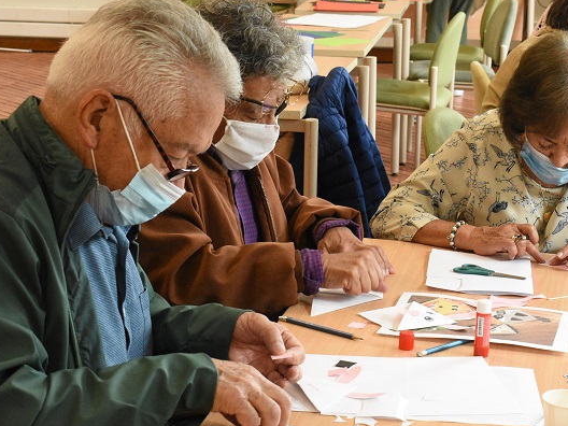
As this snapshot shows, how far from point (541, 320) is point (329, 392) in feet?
1.89

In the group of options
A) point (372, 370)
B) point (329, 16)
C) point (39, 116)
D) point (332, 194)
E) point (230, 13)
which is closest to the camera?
point (39, 116)

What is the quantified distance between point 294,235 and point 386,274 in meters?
0.36

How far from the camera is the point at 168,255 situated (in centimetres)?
205

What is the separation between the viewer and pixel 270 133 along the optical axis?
2249 mm

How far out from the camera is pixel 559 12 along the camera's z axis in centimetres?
351

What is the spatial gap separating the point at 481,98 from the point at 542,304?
229 centimetres

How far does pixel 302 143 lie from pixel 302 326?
1.60m

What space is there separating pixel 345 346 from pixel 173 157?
55 centimetres

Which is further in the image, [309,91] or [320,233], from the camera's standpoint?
[309,91]

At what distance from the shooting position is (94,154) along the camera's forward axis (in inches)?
57.2

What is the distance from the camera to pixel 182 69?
145cm

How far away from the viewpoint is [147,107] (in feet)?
4.69

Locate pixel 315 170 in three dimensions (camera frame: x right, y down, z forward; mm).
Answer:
(112, -150, 3347)

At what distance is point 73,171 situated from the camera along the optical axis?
4.66 feet

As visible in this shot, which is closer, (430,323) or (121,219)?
(121,219)

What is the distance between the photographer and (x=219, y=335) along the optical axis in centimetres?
173

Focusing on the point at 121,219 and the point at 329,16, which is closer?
the point at 121,219

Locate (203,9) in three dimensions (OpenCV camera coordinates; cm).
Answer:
(-19, -47, 221)

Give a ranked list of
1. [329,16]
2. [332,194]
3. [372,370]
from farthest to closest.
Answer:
[329,16], [332,194], [372,370]

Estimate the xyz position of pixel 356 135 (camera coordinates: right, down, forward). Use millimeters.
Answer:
(261, -281, 3407)

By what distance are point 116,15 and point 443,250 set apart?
1.22 meters

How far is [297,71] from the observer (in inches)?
89.1
